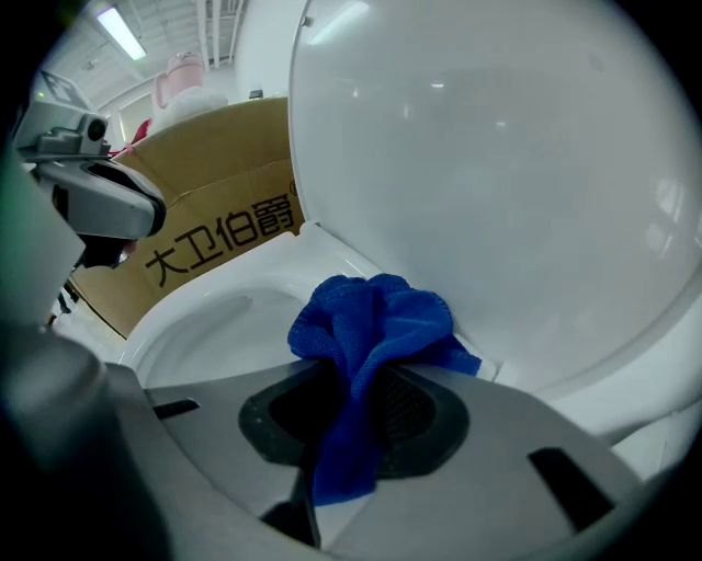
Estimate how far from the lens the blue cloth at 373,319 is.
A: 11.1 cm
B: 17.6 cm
A: 11.1 cm
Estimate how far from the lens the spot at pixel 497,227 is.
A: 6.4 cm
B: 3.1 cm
A: 6.4 cm
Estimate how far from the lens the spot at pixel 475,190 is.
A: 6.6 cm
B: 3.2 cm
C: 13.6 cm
A: 6.6 cm
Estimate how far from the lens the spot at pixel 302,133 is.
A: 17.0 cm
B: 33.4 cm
A: 17.0 cm
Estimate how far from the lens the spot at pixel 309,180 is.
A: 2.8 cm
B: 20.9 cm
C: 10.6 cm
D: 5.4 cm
B: 20.9 cm
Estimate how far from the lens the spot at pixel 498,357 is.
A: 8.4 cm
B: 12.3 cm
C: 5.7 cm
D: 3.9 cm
A: 8.4 cm
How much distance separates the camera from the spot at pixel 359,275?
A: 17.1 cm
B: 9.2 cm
A: 17.1 cm
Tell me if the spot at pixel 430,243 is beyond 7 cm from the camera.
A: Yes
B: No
A: Yes
